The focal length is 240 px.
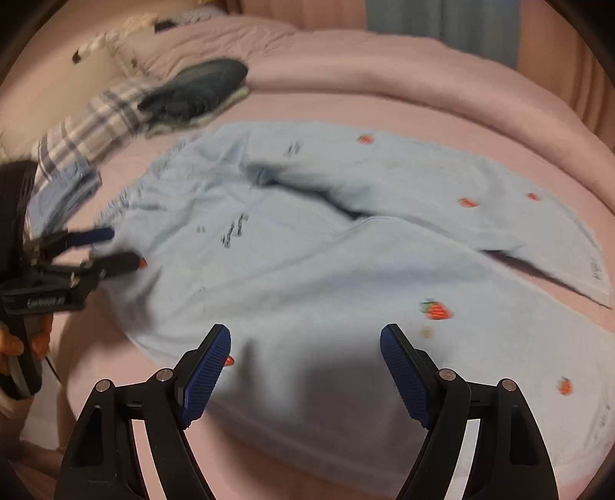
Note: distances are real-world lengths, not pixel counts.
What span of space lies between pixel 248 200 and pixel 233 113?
31.9 centimetres

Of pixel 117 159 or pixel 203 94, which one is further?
pixel 117 159

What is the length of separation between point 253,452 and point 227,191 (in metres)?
0.240

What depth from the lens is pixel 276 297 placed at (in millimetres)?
161

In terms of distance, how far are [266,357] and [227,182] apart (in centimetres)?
19.5

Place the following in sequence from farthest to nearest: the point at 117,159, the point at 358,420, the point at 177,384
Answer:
the point at 117,159 → the point at 358,420 → the point at 177,384

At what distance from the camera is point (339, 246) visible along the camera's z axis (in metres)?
0.177

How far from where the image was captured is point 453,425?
4.4 cm

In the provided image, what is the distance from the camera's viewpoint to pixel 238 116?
38.8 cm

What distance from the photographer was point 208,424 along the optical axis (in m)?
0.116

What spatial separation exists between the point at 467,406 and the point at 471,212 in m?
0.186

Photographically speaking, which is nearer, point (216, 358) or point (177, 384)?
point (177, 384)

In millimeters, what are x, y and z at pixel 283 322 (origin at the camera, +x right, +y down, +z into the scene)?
(-15, 39, 150)

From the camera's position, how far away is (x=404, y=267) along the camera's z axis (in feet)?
0.524

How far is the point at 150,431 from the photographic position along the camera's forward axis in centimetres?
4.1

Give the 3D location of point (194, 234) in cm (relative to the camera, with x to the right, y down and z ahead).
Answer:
(-10.9, -2.6, 21.1)

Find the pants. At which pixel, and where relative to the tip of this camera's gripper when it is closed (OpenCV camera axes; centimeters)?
(327, 269), offset (1.3, -3.1, 3.9)

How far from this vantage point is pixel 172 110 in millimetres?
357
